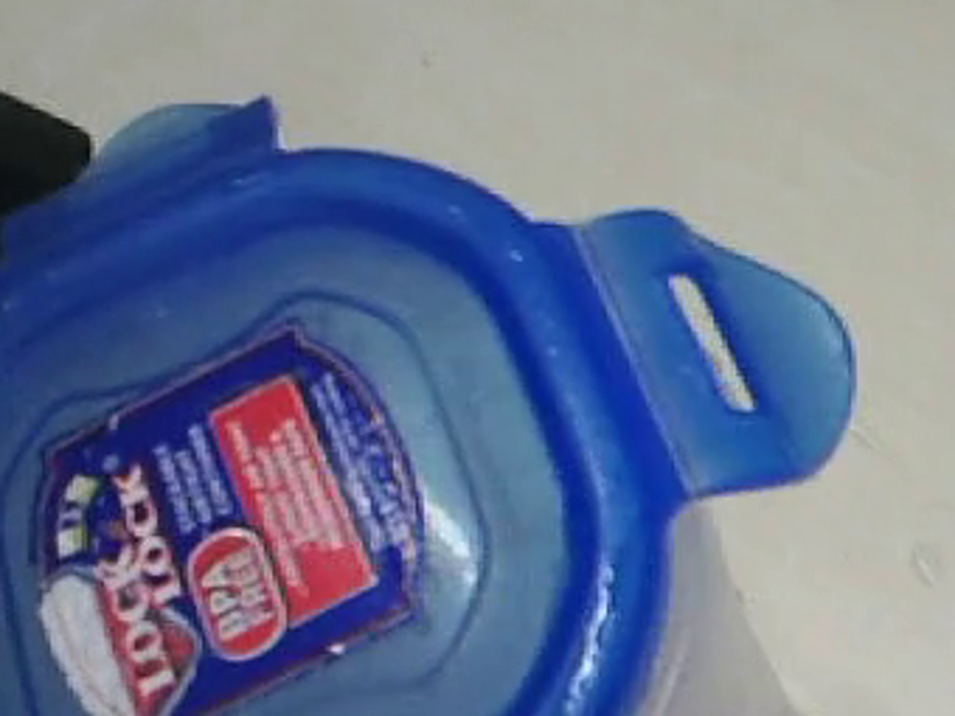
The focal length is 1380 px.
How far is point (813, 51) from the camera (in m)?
0.36
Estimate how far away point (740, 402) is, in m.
0.13
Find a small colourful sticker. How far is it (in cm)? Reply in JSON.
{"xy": [234, 520], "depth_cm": 13.2}
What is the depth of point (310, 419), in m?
0.13
